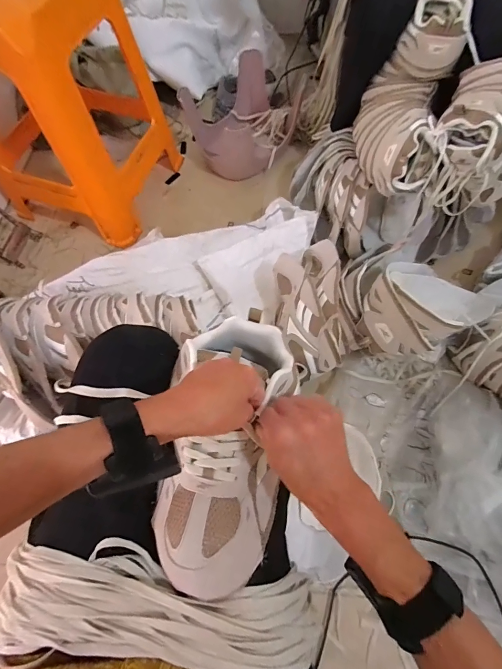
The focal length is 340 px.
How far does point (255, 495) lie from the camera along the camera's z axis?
0.342m

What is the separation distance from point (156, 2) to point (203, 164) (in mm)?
502

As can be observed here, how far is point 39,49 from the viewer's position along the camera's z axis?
0.580m

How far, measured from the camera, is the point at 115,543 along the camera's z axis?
12.93 inches

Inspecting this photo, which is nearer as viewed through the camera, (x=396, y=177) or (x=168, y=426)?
(x=168, y=426)

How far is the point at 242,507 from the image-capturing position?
0.324 m

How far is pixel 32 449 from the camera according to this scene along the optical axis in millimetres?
200

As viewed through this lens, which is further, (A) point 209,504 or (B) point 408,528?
(B) point 408,528

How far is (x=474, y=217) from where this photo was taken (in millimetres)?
862

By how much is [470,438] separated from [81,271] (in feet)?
2.672

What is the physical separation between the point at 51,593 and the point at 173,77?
1270 millimetres

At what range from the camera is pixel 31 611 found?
299 mm

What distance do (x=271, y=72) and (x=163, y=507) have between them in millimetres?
1274

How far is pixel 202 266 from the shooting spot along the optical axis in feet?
2.553

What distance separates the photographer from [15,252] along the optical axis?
860 mm

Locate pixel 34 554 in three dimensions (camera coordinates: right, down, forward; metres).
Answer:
(-0.200, 0.203, 0.318)

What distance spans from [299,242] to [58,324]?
1.729 ft

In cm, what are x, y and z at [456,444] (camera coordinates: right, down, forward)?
(37.3, 19.9, 62.4)

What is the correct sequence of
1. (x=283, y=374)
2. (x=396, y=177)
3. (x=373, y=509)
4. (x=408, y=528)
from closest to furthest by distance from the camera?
(x=373, y=509) < (x=283, y=374) < (x=408, y=528) < (x=396, y=177)

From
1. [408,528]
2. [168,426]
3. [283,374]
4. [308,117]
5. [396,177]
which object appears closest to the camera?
[168,426]

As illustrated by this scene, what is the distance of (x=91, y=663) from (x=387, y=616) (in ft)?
0.813

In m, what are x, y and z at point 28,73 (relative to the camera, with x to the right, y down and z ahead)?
(-0.376, -0.442, 0.582)

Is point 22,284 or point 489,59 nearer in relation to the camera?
point 489,59
